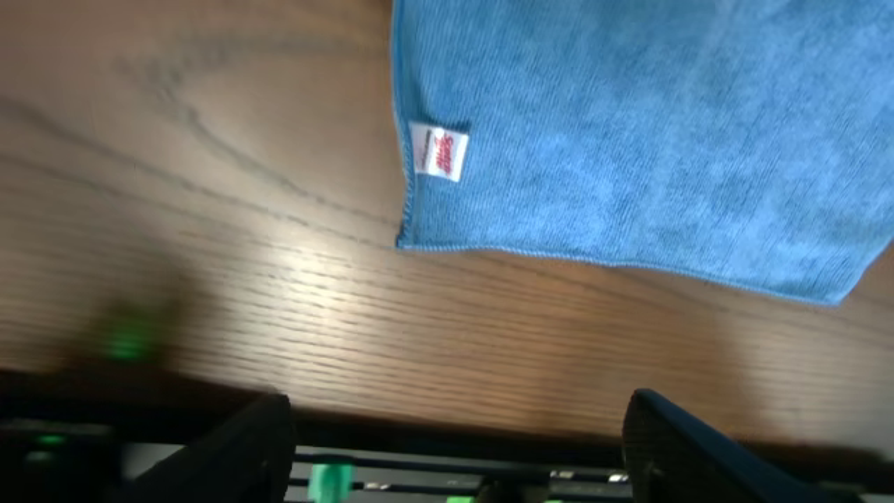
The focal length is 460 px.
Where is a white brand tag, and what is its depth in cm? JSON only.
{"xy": [439, 144], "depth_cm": 19.5}
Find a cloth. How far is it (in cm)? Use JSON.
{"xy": [675, 123], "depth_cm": 21.0}
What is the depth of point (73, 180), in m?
0.189
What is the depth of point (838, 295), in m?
0.264
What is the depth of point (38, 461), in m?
0.208
